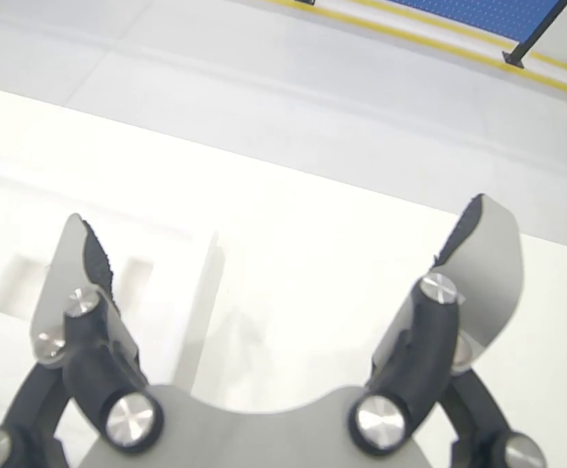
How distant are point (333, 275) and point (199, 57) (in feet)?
4.94

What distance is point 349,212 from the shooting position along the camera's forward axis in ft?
1.24

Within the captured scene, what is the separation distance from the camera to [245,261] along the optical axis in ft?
1.09

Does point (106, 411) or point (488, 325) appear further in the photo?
point (488, 325)

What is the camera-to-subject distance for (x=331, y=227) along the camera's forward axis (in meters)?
0.37

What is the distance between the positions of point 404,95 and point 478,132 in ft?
1.32

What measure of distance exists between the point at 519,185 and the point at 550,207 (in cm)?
15.5

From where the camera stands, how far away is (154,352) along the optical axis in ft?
0.91

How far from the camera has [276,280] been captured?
332 millimetres

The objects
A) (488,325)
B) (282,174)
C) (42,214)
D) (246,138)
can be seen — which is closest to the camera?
(488,325)

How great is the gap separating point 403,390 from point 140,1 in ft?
6.96

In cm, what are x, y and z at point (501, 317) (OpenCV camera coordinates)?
(5.4, 2.1, 8.6)

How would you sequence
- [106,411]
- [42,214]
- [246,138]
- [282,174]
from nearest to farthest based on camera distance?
[106,411] → [42,214] → [282,174] → [246,138]

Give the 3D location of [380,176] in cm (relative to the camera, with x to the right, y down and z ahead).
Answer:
(40.9, -24.3, 138.2)

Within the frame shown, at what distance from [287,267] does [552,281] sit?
0.30 metres

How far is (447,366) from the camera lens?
7.4cm

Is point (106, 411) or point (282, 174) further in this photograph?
point (282, 174)

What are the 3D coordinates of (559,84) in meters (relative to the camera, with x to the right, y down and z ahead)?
(1.701, -0.904, 1.938)

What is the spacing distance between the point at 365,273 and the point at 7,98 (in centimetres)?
47.8

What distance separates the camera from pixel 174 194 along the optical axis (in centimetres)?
34.9

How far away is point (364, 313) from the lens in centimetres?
33.6

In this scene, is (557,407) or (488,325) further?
(557,407)

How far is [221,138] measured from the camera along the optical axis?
4.269 ft
